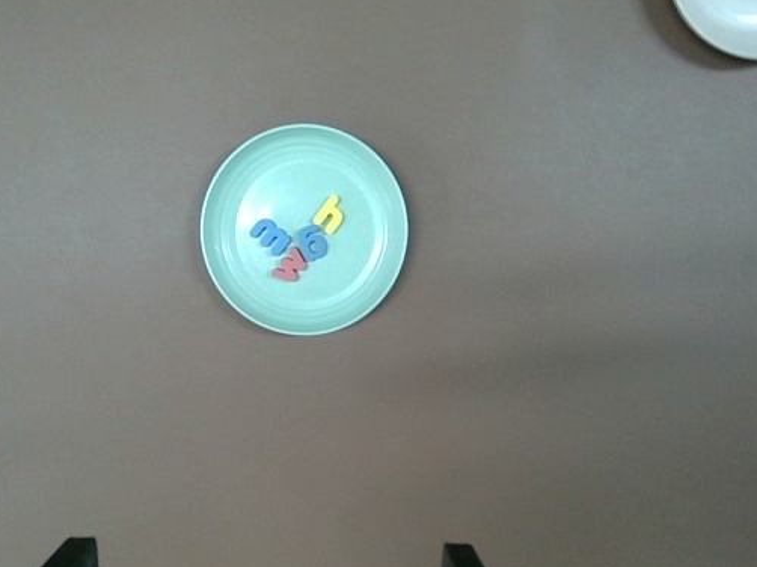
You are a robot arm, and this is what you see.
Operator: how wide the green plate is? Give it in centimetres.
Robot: 20.0 cm
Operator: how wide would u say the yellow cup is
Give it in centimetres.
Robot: This photo doesn't show any yellow cup.
